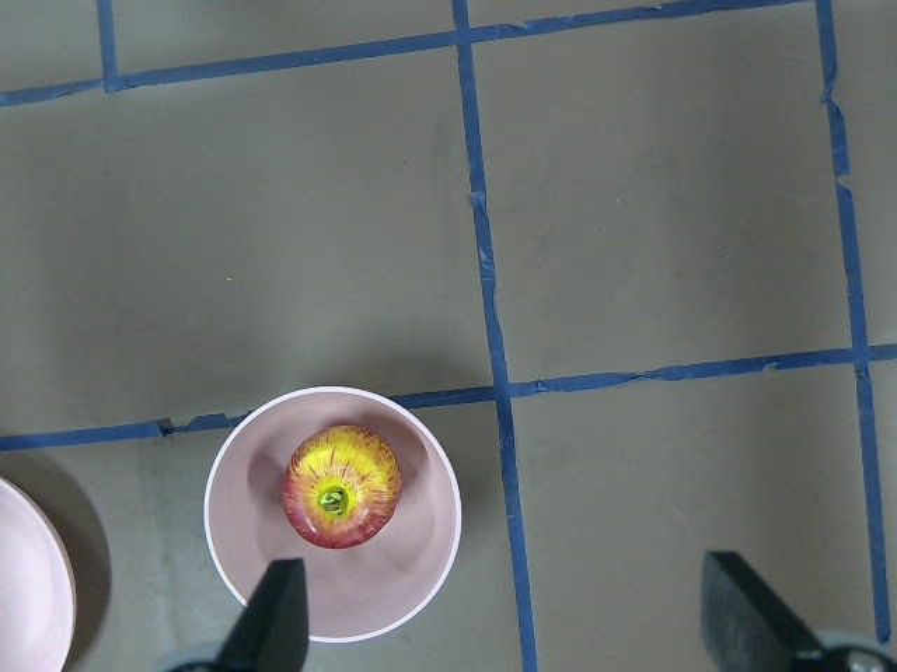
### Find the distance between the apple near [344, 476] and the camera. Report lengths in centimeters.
Approximately 37.5 centimeters.

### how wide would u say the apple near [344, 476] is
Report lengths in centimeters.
Approximately 6.8 centimeters.

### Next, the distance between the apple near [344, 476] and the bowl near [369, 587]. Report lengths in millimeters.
Approximately 92 millimeters.

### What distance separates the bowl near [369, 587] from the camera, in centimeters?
Approximately 41.7 centimeters.

